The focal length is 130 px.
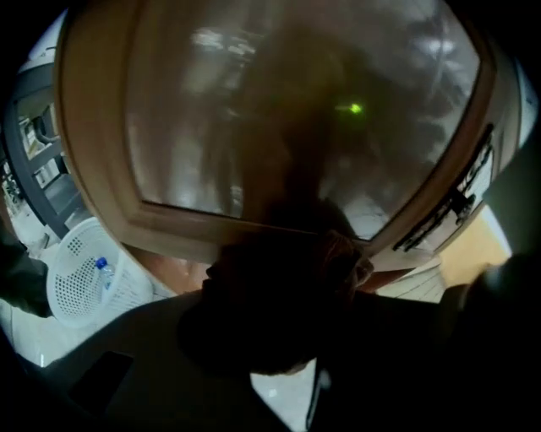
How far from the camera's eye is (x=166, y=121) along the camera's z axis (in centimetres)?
5.6
